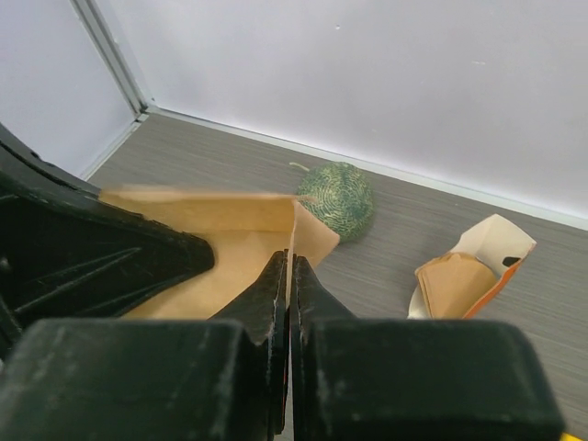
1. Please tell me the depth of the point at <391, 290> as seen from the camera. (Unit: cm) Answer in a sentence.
From the viewpoint of this photo, the point at <391, 290> is 52.4 cm away.
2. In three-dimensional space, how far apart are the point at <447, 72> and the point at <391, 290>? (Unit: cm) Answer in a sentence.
The point at <447, 72> and the point at <391, 290> sit about 31.4 cm from each other.
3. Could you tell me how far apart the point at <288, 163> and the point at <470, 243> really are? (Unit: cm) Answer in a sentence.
A string stretched from the point at <288, 163> to the point at <470, 243> would measure 35.7 cm.
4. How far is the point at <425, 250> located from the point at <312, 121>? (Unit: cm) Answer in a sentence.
Going straight from the point at <425, 250> to the point at <312, 121> covers 30.4 cm.
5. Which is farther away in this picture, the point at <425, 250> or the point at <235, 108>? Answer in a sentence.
For the point at <425, 250> versus the point at <235, 108>, the deeper object is the point at <235, 108>.
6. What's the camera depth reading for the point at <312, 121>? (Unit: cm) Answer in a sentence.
The estimated depth of the point at <312, 121> from the camera is 66.4 cm.
